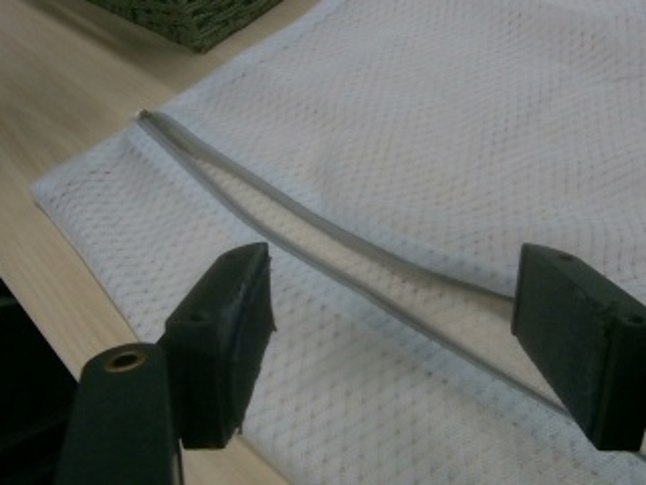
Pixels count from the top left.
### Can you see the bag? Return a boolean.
True

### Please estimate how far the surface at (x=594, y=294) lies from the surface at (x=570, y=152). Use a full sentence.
The vector from the surface at (x=594, y=294) to the surface at (x=570, y=152) has a length of 0.182 m.

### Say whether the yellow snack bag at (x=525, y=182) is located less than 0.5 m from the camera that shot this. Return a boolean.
I don't see any yellow snack bag in this image.

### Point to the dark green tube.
This photo doesn't show any dark green tube.

